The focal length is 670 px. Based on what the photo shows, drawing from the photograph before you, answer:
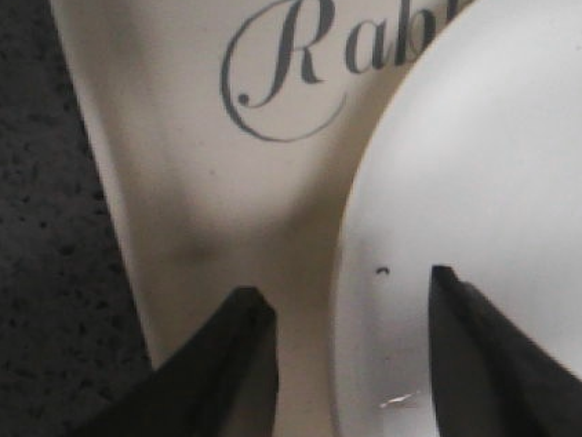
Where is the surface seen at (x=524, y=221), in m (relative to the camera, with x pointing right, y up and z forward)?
(0.058, -0.001, 0.164)

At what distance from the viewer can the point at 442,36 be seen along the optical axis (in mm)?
139

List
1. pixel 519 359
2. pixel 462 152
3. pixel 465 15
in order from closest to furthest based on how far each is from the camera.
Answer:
pixel 519 359, pixel 465 15, pixel 462 152

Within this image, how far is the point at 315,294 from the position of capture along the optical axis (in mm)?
153

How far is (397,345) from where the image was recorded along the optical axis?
0.156 m

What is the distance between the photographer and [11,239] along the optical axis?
0.142 meters

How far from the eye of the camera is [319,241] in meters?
0.153

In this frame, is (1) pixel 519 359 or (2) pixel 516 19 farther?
(2) pixel 516 19

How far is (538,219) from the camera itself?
16.5 centimetres

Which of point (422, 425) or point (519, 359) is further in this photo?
point (422, 425)

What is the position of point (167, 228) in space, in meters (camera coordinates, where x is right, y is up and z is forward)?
(-0.026, -0.002, 0.145)

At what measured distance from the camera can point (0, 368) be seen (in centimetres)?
14.0

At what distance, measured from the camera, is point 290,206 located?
0.152 m

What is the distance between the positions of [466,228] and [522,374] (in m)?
0.078

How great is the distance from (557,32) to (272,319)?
0.101 m

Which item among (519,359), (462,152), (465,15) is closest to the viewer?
(519,359)

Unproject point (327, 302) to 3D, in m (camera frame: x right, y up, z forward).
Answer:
(0.008, -0.019, 0.153)

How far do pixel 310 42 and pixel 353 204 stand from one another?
0.127 ft

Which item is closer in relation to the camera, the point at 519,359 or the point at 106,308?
the point at 519,359

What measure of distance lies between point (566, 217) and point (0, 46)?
0.444ft

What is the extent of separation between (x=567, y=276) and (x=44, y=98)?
128 millimetres

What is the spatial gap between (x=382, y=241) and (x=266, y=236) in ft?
0.087

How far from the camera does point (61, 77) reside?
0.145 metres
